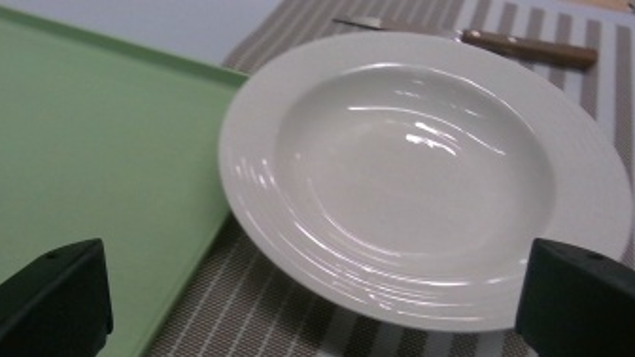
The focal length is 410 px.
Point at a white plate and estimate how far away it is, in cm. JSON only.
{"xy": [426, 170], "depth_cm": 25.2}
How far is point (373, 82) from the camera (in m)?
0.28
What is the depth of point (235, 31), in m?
0.35
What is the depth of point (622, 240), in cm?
19.6
